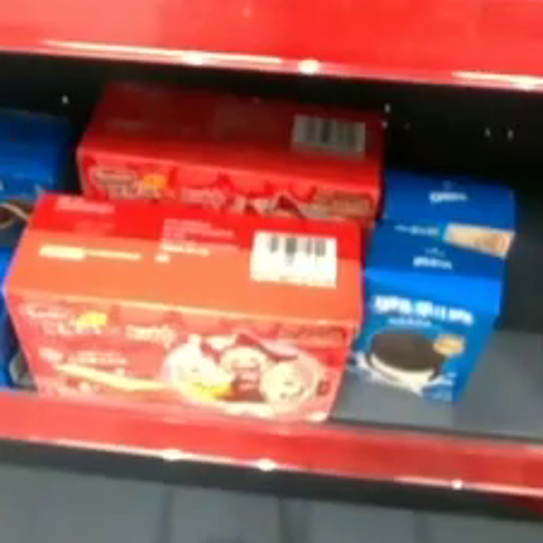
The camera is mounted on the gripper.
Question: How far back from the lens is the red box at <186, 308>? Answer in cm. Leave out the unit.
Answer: 50.3

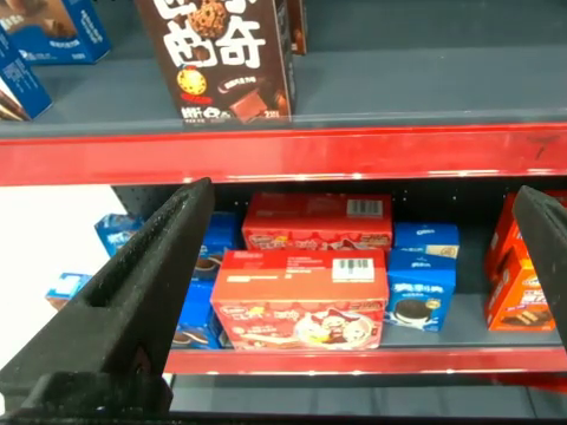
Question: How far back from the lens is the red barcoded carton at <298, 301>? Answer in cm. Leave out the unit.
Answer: 50.1

